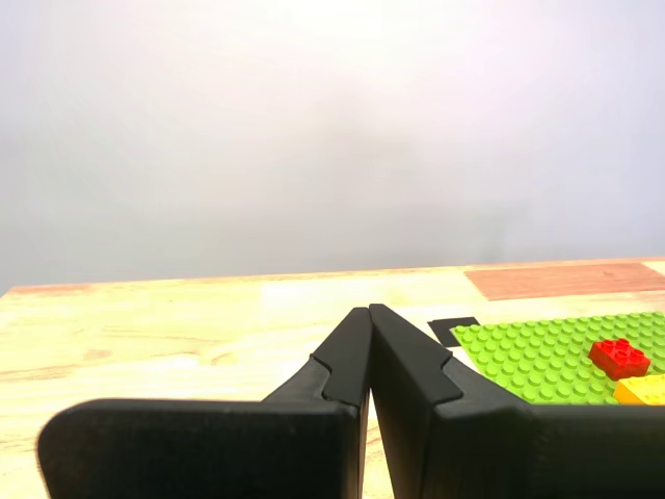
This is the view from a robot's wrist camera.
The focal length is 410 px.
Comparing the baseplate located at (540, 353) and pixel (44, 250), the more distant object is pixel (44, 250).
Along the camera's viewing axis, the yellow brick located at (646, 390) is 32 cm out.
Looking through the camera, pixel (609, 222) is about 121 cm away.
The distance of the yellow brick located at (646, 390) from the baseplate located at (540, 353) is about 8 cm.
